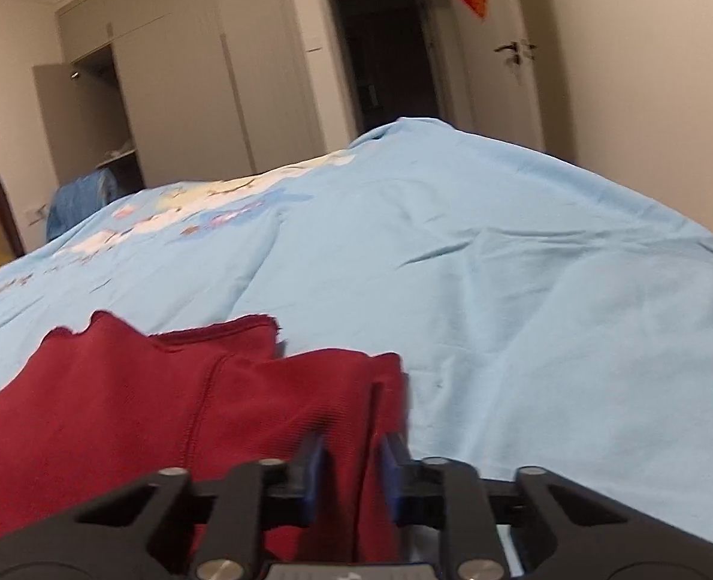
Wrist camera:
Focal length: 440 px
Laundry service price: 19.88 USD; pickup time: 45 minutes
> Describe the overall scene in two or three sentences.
A bed with a light blue cover fills most of the view, with a dark red piece of fabric lying on it just beyond a black gripper. Behind the bed are tall grey cabinets, a dark doorway and a pale door with a dark handle.
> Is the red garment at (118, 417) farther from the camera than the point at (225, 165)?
Nope
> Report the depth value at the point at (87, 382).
Close to 0.21 m.
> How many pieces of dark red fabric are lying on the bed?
Just one
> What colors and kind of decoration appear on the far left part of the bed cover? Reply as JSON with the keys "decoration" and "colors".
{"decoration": "printed cartoon-like design", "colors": ["cream", "pink", "blue"]}
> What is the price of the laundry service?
The laundry service price is 19.88 USD.
